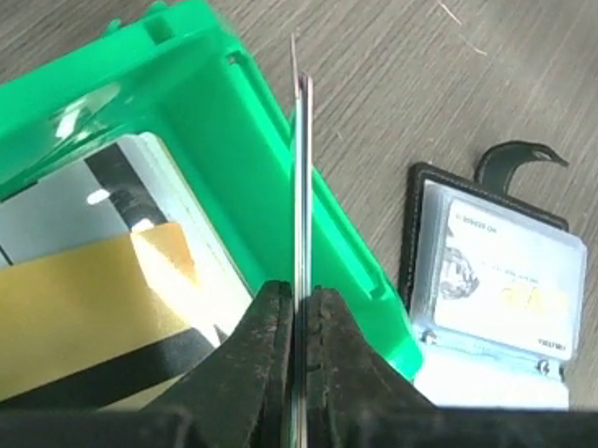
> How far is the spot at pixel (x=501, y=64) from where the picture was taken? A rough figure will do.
15 inches
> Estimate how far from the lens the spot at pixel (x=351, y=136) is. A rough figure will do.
12 inches
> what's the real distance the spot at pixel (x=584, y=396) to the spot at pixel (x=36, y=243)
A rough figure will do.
11 inches
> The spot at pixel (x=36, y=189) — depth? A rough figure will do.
8 inches
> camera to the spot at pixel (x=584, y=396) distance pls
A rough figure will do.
14 inches
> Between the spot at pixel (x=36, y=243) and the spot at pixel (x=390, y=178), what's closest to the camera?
the spot at pixel (x=36, y=243)
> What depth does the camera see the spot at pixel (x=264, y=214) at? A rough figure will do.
10 inches
